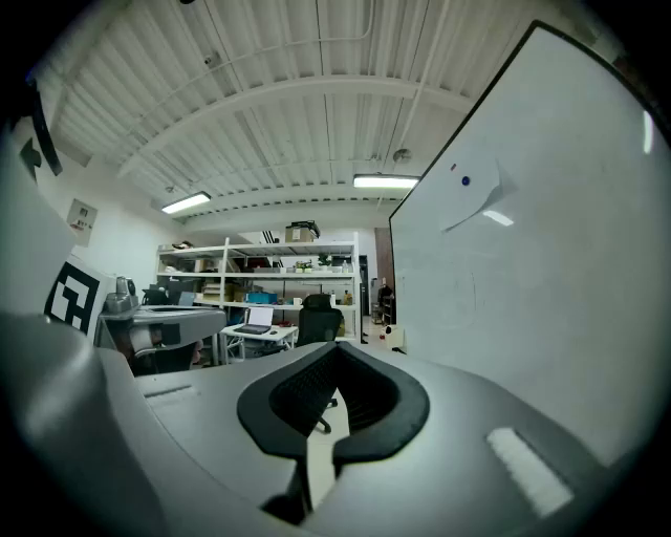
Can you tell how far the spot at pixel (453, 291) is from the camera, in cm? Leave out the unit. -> 49.0
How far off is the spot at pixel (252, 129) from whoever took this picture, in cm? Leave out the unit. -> 130.0
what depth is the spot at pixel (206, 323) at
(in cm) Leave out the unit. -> 12.8
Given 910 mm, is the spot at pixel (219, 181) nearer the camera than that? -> No.
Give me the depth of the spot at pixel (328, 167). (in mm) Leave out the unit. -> 1987
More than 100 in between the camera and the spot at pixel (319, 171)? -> No.
